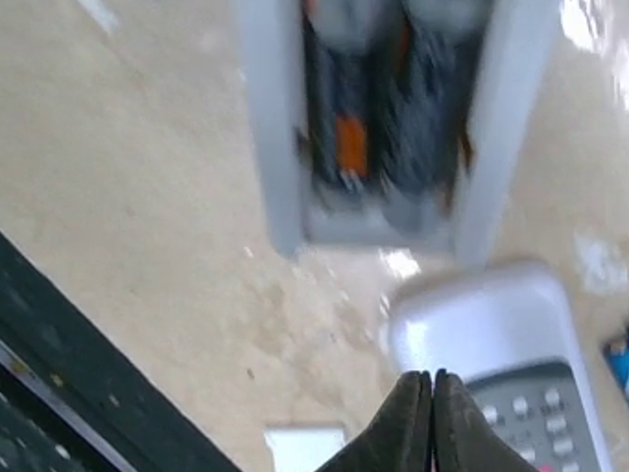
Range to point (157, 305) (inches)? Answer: approx. 9.2 inches
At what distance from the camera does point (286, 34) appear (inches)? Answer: approx. 3.2 inches
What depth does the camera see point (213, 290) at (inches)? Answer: approx. 9.0 inches
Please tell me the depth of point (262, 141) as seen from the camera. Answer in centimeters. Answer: approx. 9.7 centimeters
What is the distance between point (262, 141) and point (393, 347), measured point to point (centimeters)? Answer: approx. 13.0 centimeters
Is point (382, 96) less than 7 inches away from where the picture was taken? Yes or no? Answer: yes
